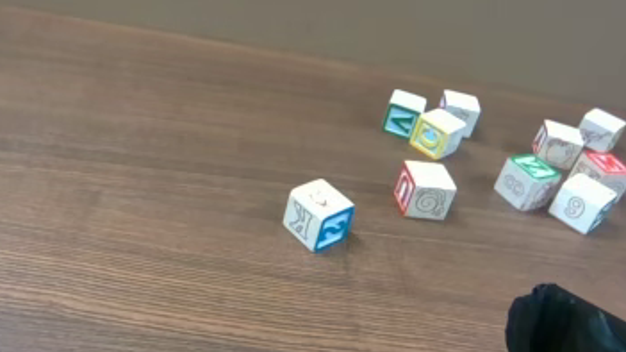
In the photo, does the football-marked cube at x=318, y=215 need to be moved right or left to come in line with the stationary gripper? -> Left.
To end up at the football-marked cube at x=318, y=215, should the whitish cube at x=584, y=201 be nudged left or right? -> Left.
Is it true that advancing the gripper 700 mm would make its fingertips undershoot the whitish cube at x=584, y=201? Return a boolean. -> False
